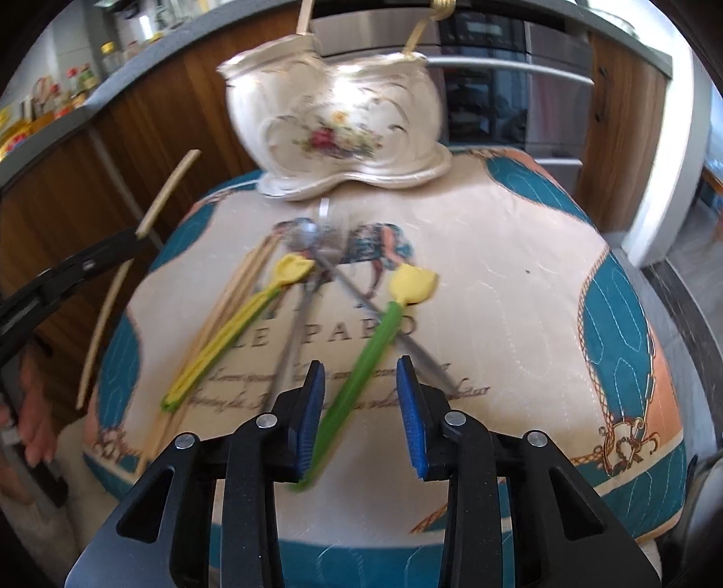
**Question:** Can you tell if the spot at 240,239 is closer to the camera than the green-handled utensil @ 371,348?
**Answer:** no

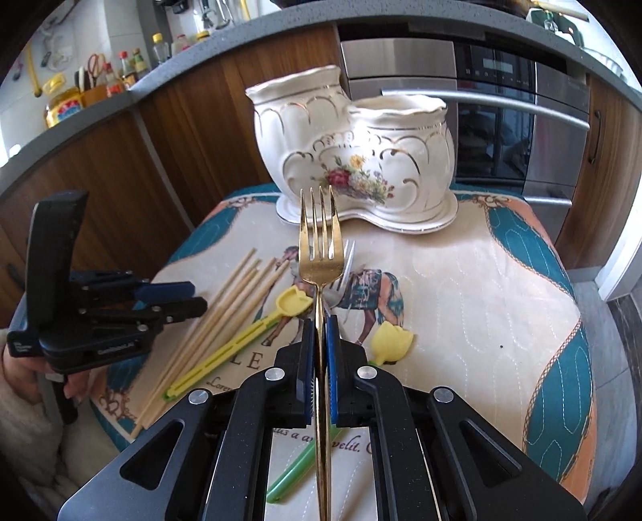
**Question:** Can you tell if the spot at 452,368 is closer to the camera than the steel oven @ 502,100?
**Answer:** yes

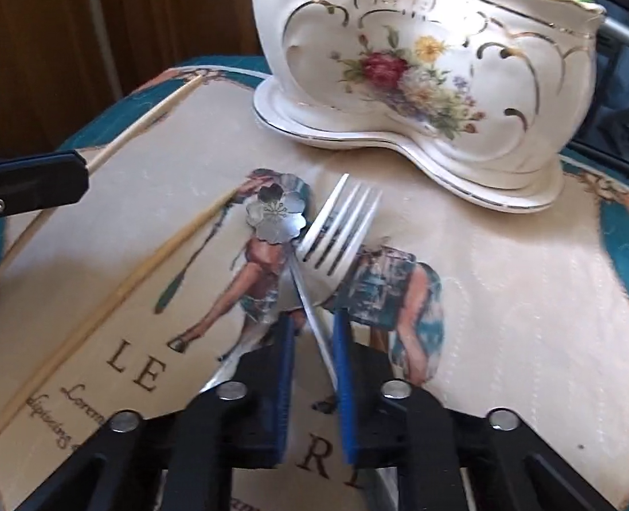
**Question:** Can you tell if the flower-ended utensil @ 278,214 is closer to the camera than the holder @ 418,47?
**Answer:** no

